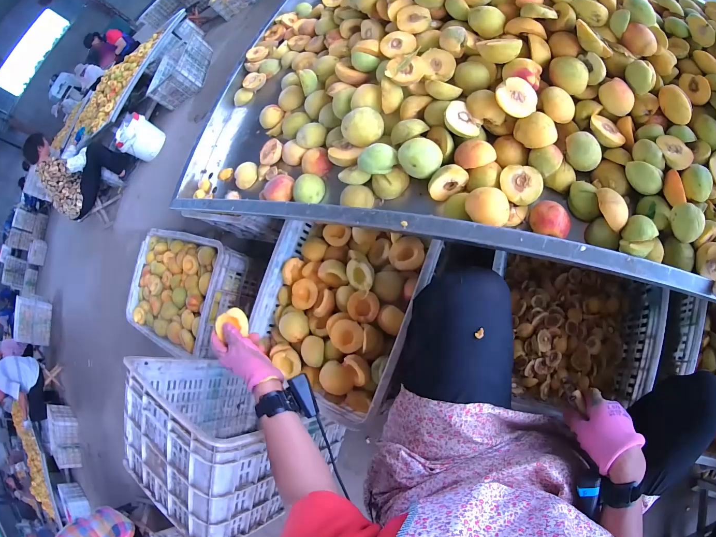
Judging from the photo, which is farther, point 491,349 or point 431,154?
point 431,154

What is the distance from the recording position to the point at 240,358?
468mm

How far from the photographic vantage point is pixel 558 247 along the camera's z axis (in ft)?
1.093

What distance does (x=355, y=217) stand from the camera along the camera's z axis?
450mm

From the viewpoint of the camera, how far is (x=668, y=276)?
0.263m

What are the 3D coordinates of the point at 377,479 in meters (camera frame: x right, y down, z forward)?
(0.028, 0.349, 0.447)

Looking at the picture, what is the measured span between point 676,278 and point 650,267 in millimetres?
54

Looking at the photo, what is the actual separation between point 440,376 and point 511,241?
193 mm

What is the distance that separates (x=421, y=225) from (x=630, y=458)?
0.417 metres

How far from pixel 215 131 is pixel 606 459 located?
40.06 inches

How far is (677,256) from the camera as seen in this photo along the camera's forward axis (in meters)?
0.277

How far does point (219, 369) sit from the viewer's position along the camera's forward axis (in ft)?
2.540

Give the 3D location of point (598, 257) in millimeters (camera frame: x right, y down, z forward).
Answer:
(292, -18, 310)

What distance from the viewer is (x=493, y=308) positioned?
37.1 cm

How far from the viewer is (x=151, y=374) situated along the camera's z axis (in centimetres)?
58.4

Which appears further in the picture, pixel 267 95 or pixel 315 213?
pixel 267 95

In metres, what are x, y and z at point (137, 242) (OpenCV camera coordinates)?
(-1.336, -0.179, 1.588)

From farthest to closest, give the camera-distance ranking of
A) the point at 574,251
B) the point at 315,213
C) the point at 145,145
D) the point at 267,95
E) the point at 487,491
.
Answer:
the point at 145,145 > the point at 267,95 > the point at 315,213 > the point at 574,251 > the point at 487,491

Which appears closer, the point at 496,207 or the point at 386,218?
the point at 496,207

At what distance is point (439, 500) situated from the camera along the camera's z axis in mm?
249

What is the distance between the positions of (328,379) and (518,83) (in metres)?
0.626

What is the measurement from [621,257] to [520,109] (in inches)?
9.58

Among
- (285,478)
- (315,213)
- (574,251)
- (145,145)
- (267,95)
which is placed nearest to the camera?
(574,251)
